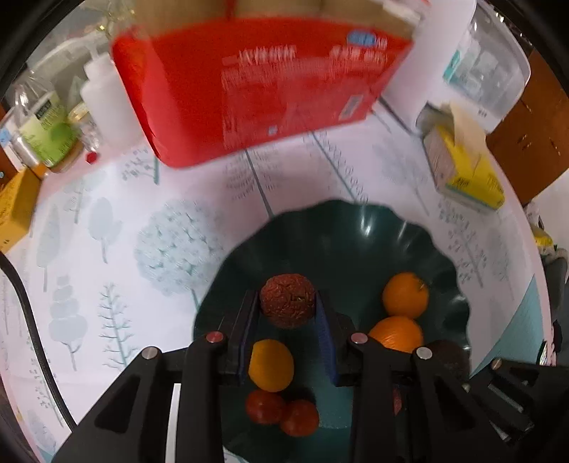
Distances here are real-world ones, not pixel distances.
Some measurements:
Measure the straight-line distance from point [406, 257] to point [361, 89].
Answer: about 18cm
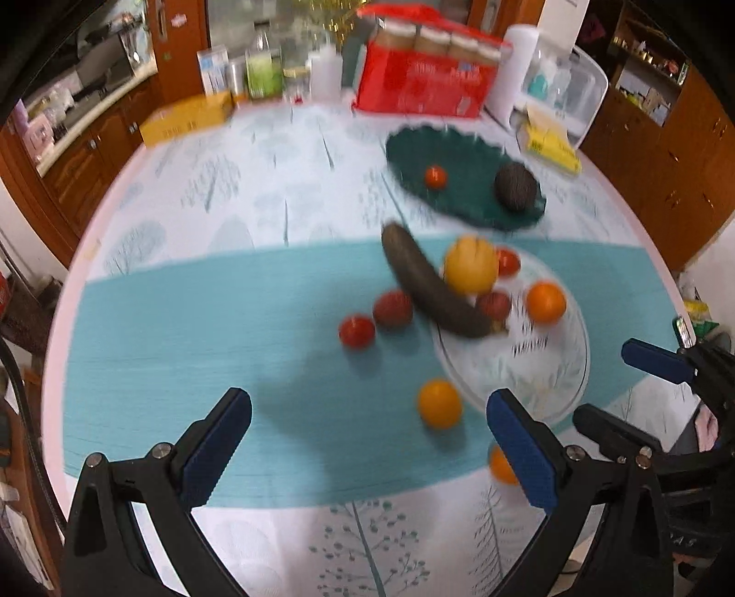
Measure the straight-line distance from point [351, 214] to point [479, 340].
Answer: about 19cm
